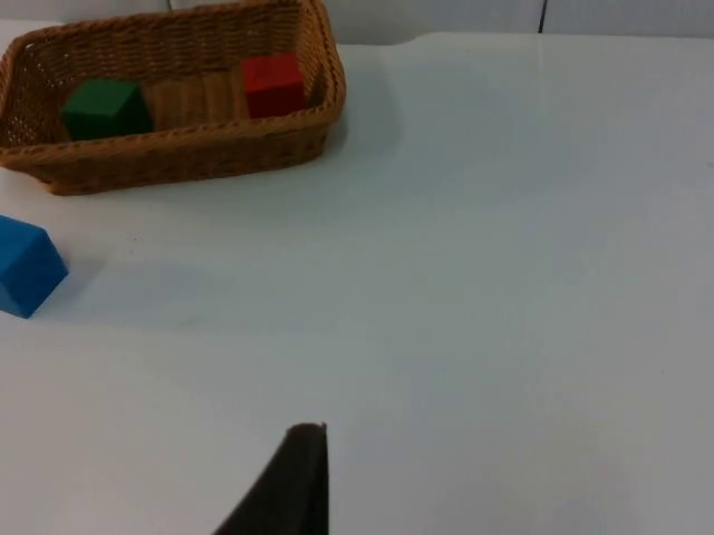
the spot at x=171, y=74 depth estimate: 26.3 inches
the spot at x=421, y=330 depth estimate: 18.8 inches
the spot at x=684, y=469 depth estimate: 15.9 inches
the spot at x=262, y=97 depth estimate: 22.4 inches
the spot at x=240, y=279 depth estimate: 20.3 inches
